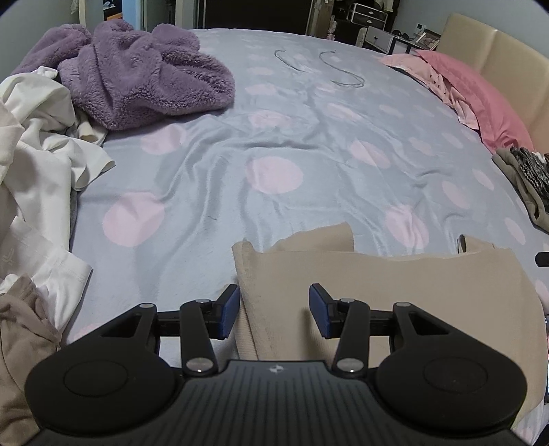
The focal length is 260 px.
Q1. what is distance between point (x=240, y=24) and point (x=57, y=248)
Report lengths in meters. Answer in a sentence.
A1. The 3D distance between point (x=240, y=24) and point (x=57, y=248) comes to 2.358 meters.

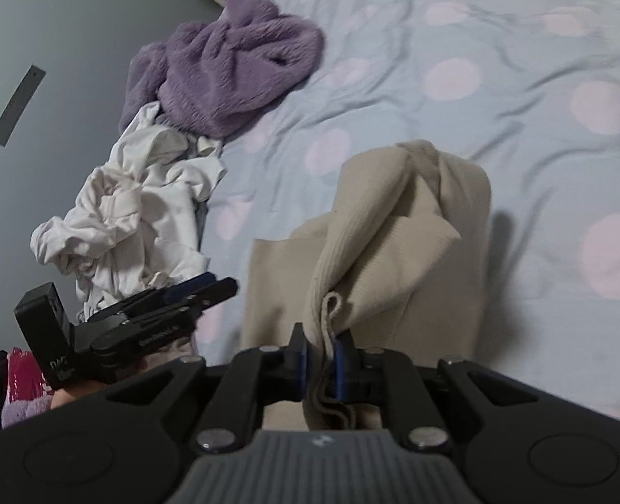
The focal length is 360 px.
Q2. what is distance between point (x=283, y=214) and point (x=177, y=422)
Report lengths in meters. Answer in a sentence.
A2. The 3D distance between point (x=283, y=214) and point (x=177, y=422) comes to 0.398 meters.

